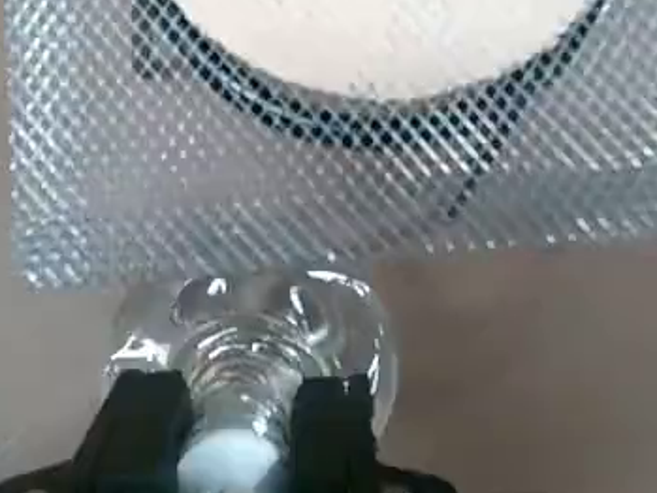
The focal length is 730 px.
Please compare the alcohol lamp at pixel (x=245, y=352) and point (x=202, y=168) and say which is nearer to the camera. point (x=202, y=168)
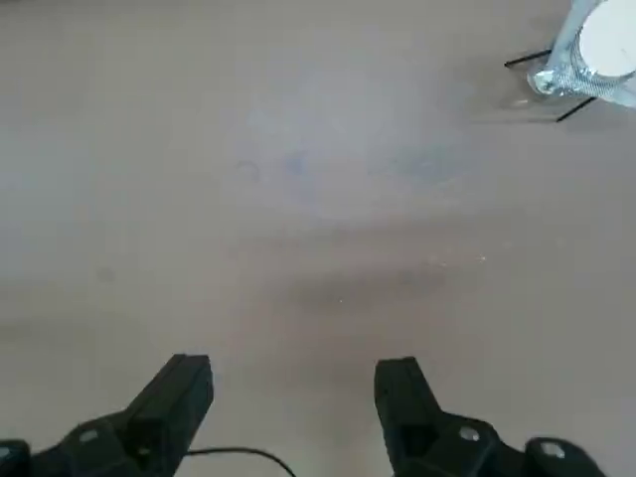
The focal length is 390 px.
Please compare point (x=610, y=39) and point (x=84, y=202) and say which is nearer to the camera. point (x=610, y=39)
